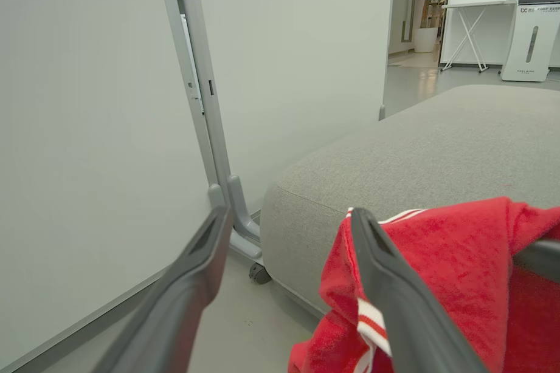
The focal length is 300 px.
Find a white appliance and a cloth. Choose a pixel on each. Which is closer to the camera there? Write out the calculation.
White appliance: at (540, 8), depth ≈ 250.3 cm
Cloth: at (526, 321), depth ≈ 13.9 cm
Comparison: 13.9 < 250.3
Closer to the camera: cloth
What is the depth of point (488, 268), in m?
0.126
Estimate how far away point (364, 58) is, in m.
1.184
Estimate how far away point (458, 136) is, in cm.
60.7
